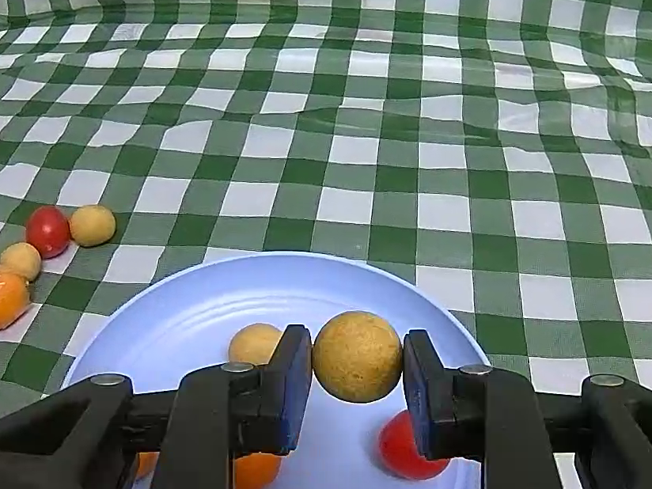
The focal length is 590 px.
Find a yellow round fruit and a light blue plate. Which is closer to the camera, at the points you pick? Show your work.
Yellow round fruit: at (356, 357), depth ≈ 13.8 cm
Light blue plate: at (176, 328), depth ≈ 29.5 cm
Depths: 13.8 < 29.5
Answer: yellow round fruit
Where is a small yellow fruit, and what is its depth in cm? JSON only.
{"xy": [92, 225], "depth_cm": 34.9}
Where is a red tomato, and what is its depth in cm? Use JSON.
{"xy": [396, 442], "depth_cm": 24.1}
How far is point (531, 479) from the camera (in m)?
0.064
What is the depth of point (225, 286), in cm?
31.0
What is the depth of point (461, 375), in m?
0.106
